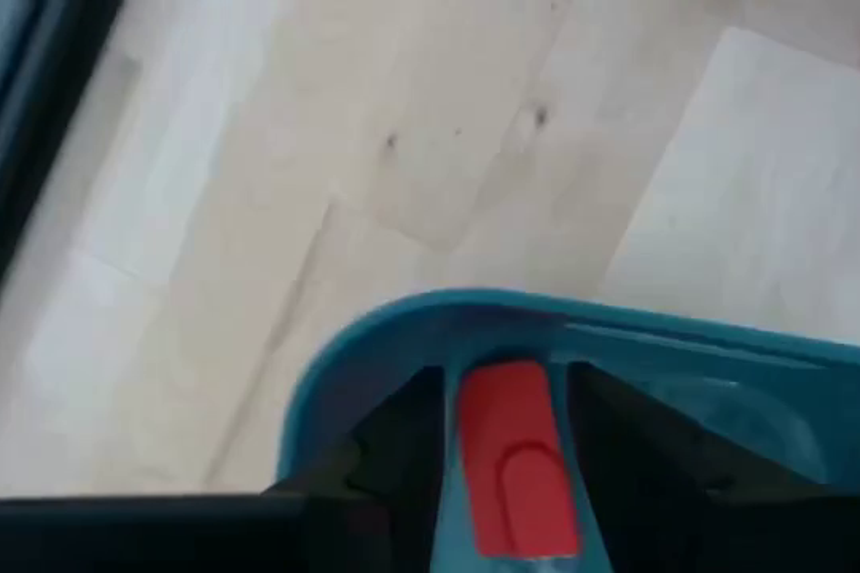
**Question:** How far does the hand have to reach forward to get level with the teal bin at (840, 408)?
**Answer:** Around 0.017 meters

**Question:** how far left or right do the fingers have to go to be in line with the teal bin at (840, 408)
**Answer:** Right 0.089 meters

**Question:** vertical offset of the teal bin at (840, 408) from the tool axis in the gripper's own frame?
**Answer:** Down 0.018 meters

